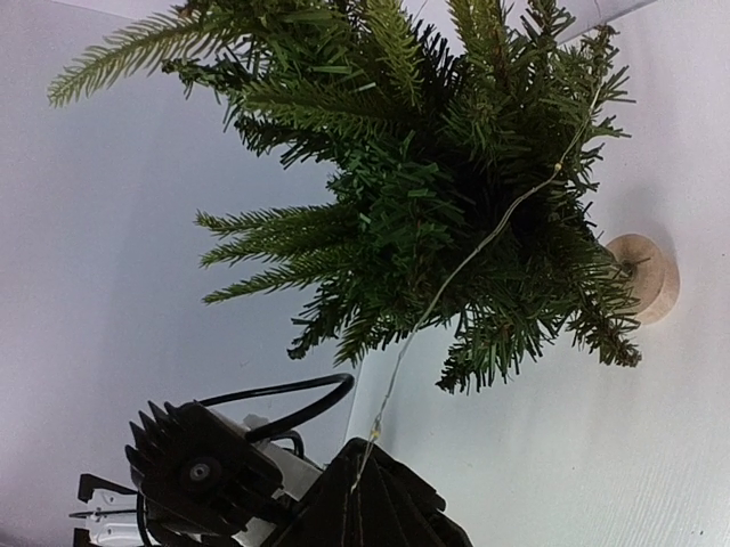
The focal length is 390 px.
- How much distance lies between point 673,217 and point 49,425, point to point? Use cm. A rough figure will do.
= 90
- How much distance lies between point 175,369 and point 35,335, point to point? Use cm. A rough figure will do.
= 25
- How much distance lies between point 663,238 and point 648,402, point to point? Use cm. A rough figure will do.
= 15
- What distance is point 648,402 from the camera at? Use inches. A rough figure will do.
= 11
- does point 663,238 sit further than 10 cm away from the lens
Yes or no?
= Yes.
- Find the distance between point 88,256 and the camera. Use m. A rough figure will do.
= 0.54
